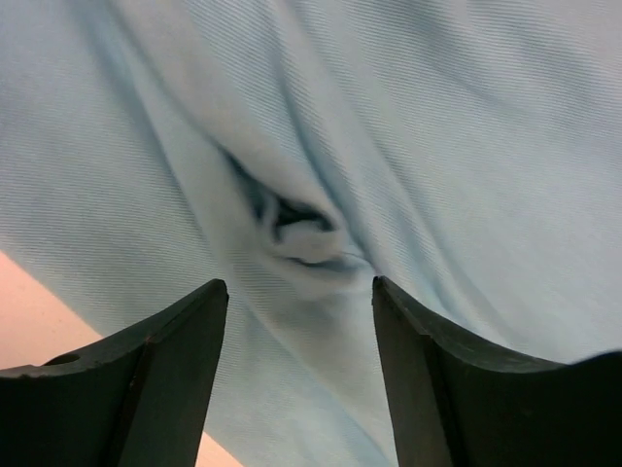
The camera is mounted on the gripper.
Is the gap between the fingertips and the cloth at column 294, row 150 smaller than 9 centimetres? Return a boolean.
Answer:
True
